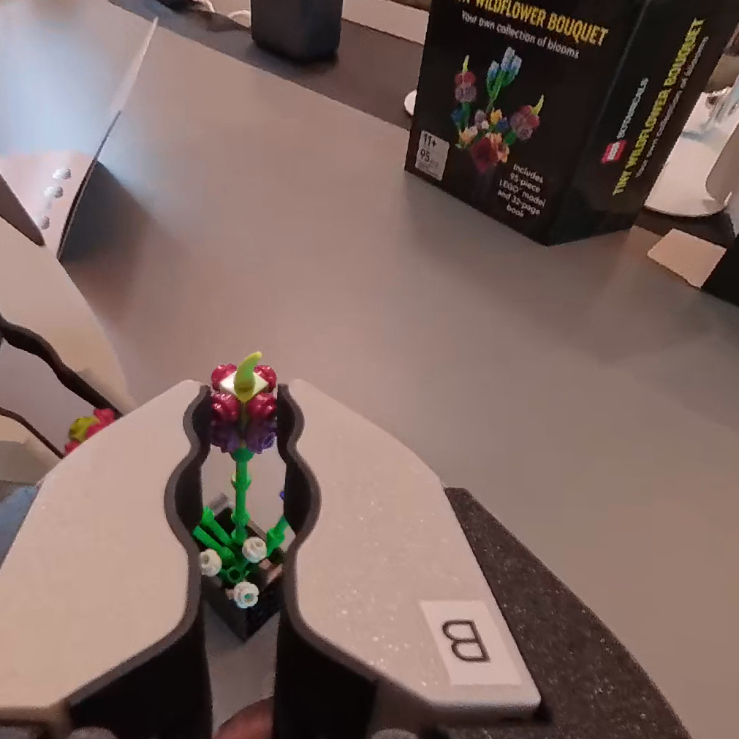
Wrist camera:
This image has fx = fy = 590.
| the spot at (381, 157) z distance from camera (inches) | 16.8 |
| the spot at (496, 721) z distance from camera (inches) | 2.5 |
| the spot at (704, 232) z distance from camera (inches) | 15.4 |
